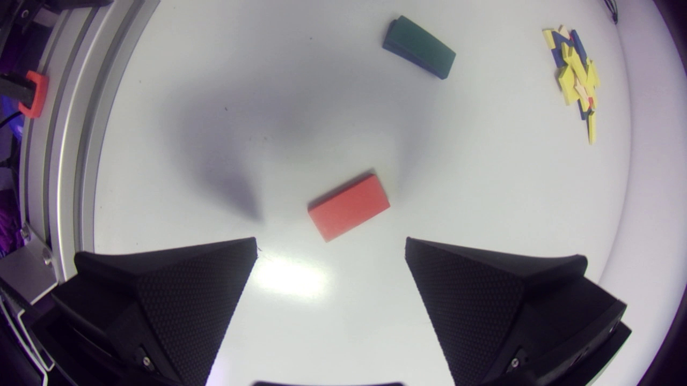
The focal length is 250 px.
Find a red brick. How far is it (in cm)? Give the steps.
Position in the image: (349, 206)
Edges: (316, 226), (383, 189)
Size in the image = sqrt((383 - 316)^2 + (226 - 189)^2) = 77 px
Physical size: about 4.2 cm
Depth = focal length * physical size / size in the image = 250 * 4.2 / 77 = 13.6 cm
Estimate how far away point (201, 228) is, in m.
0.126
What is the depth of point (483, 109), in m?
0.145
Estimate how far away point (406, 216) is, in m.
0.146
